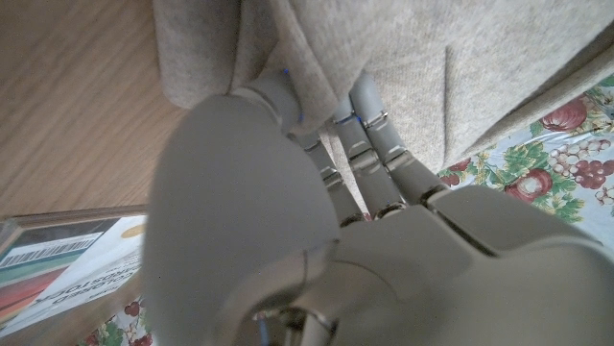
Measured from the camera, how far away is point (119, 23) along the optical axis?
104mm

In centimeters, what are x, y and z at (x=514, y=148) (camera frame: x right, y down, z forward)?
(46.6, -7.3, 47.7)

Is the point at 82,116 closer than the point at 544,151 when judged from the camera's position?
Yes

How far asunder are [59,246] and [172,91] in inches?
7.54

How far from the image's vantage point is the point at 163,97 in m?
0.151

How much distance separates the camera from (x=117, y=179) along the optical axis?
18.9 centimetres

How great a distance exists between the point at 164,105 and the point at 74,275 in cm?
26.7

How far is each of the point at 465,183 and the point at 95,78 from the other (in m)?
0.617

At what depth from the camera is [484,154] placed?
49.3 centimetres

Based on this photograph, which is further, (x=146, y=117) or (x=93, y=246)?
(x=93, y=246)

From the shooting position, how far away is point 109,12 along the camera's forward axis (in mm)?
99

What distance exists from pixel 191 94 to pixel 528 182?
655mm

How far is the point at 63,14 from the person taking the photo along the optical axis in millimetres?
91

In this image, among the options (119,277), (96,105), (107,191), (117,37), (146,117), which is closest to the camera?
(117,37)

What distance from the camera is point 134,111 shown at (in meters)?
0.146

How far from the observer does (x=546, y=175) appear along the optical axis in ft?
1.509

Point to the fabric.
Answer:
[403, 58]

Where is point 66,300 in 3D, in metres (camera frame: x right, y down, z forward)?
(-0.358, 0.159, 0.314)
